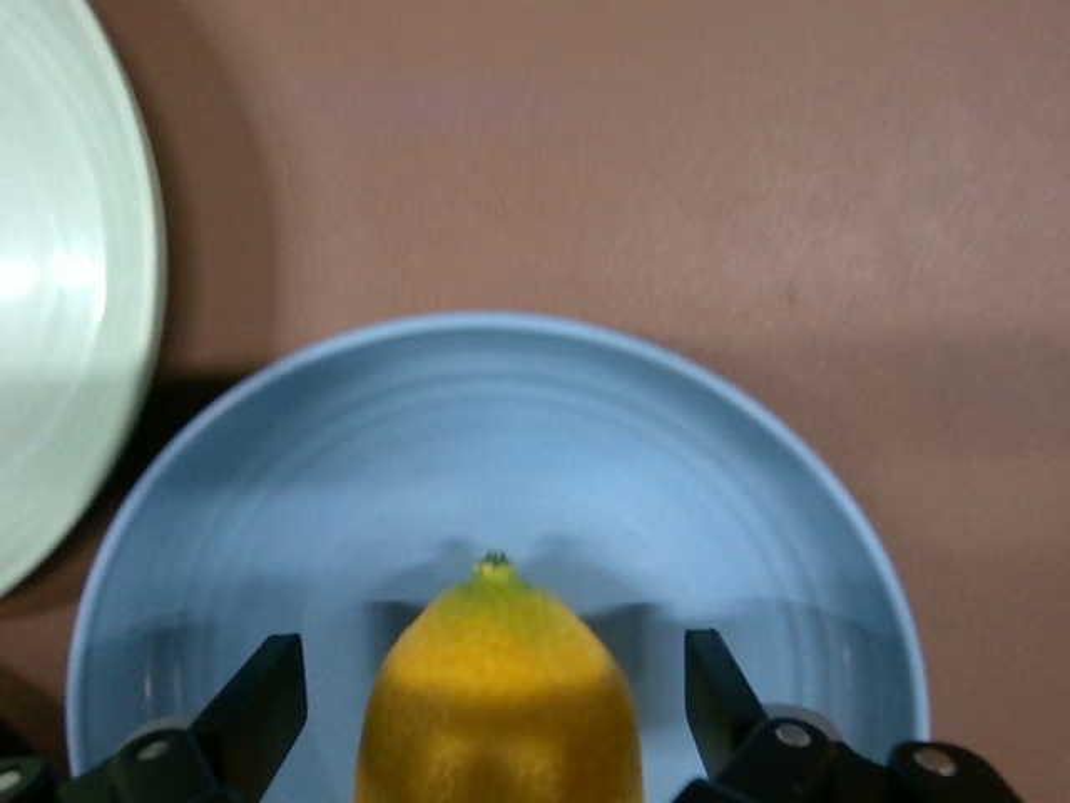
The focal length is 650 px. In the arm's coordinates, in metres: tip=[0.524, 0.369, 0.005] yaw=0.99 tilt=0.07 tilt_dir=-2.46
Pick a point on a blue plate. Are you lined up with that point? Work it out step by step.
Blue plate: at (502, 434)
Going straight down, the gripper lands at: (496, 639)
Gap right in the picture: about 0.003 m
Gap up in the picture: about 0.052 m
Picture right, in the arm's axes = (cos(yaw), sin(yaw)) = (cos(0.99), sin(0.99)) = (0.549, 0.836)
Picture up, in the arm's axes = (-sin(yaw), cos(yaw)) = (-0.836, 0.549)
Move = gap right * picture right + gap up * picture up = 0.003 * (0.549, 0.836) + 0.052 * (-0.836, 0.549) = (-0.042, 0.031) m
Target = tip + move = (0.524, 0.369) + (-0.042, 0.031) = (0.482, 0.400) m
Distance to move = sqrt((-0.042)^2 + 0.031^2) = 0.052 m
Lined up (within 0.02 m)? 0.052 >= 0.02, so no
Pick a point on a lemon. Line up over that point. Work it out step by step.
Lemon: at (499, 686)
Going straight down, the gripper lands at: (496, 639)
Gap right in the picture: about 0.006 m
Gap up in the picture: about 0.011 m, after correcting for the viewing angle (in raw pixels, the point is below the landing spot)
Picture right, in the arm's axes = (cos(yaw), sin(yaw)) = (cos(0.99), sin(0.99)) = (0.549, 0.836)
Picture up, in the arm's axes = (-sin(yaw), cos(yaw)) = (-0.836, 0.549)
Move = gap right * picture right + gap up * picture up = 0.006 * (0.549, 0.836) + 0.011 * (-0.836, 0.549) = (-0.006, 0.011) m
Target = tip + move = (0.524, 0.369) + (-0.006, 0.011) = (0.518, 0.380) m
Distance to move = sqrt((-0.006)^2 + 0.011^2) = 0.013 m
Lined up before moving (within 0.02 m)? 0.013 < 0.02, so yes
